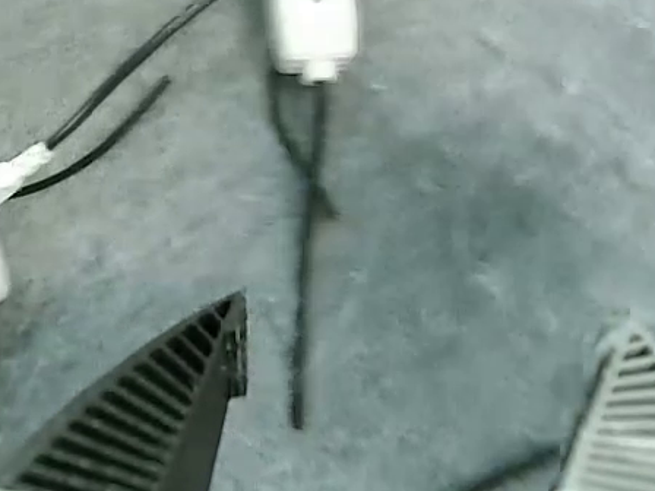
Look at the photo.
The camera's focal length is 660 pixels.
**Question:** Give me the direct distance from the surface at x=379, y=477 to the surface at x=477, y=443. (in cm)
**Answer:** 3.5 cm or so.

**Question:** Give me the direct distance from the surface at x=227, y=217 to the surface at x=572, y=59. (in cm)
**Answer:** 14.3 cm or so.

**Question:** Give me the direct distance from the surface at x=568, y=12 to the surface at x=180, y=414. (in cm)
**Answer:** 22.5 cm or so.

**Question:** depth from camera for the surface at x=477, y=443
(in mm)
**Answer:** Depth: 231 mm.

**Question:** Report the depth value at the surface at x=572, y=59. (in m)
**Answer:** Depth: 0.253 m.

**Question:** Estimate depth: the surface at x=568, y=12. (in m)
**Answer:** It's about 0.257 m away.

